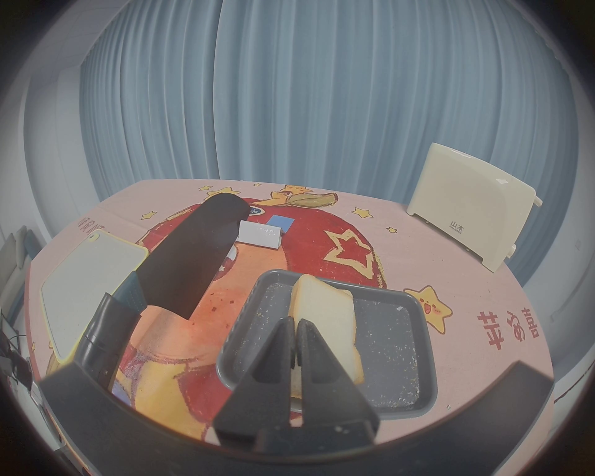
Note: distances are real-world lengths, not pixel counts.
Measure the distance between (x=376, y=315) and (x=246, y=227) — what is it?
0.560ft

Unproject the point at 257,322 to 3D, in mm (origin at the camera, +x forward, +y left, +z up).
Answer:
(117, 32, -67)

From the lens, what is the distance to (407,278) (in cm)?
16.5

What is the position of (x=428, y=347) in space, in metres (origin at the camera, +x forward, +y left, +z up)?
(0.091, -0.105, -0.088)

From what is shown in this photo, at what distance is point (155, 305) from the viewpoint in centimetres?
8.8

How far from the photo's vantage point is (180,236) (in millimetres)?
114

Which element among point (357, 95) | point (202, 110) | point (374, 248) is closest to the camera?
point (374, 248)

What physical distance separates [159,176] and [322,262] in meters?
1.635

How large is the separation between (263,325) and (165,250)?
3.75 inches

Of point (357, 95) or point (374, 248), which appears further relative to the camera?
point (357, 95)

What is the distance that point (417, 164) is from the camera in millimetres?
684

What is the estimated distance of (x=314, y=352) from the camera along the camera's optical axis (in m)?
0.063

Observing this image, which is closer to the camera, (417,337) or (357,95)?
(417,337)

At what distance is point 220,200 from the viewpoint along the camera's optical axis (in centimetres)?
16.1

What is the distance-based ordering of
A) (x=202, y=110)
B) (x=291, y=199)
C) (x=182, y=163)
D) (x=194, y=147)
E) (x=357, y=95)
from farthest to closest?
1. (x=182, y=163)
2. (x=194, y=147)
3. (x=202, y=110)
4. (x=357, y=95)
5. (x=291, y=199)

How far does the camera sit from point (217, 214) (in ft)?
0.512

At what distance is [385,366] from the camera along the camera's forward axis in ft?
0.292

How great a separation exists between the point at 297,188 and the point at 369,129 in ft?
1.920

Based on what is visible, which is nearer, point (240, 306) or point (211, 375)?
point (211, 375)

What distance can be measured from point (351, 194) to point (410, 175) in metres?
0.645

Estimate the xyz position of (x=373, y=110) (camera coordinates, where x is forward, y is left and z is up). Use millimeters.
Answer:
(579, -351, 593)

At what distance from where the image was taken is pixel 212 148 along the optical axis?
2.792ft

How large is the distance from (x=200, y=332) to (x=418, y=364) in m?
0.176
